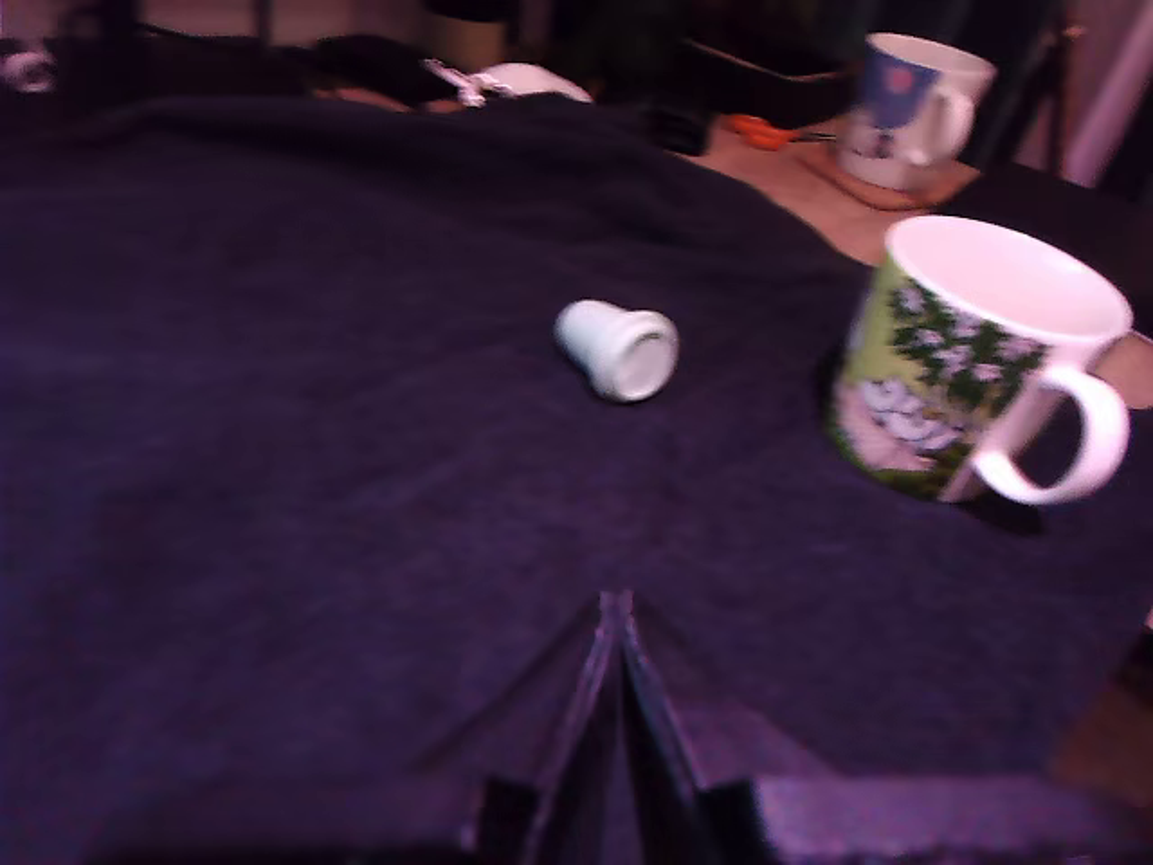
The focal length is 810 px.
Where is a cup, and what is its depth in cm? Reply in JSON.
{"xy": [966, 363], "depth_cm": 26.7}
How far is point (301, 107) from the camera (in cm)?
40.5
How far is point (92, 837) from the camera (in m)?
0.17
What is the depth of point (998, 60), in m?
1.01
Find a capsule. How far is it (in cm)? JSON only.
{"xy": [618, 348], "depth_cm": 30.0}
